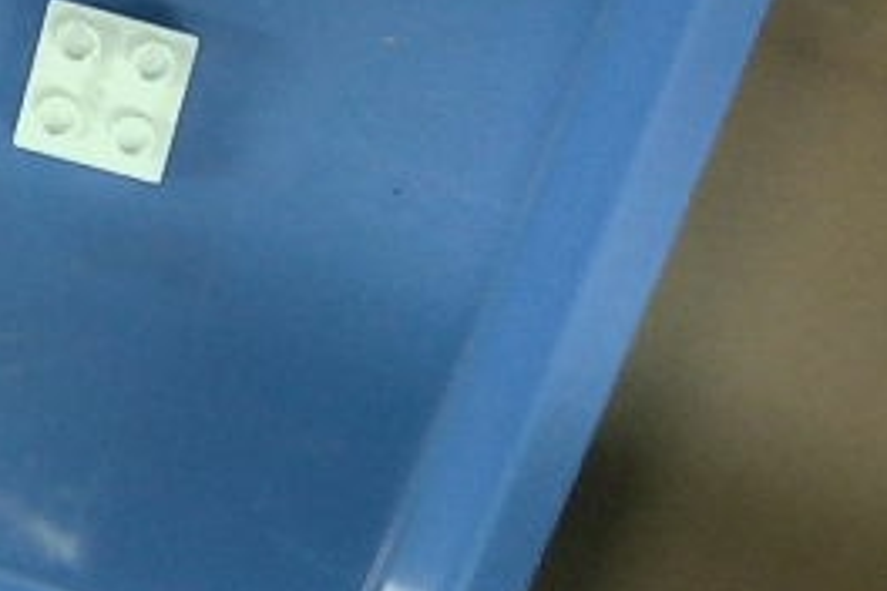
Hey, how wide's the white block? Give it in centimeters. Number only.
3.6
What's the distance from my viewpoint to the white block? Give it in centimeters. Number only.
36.1
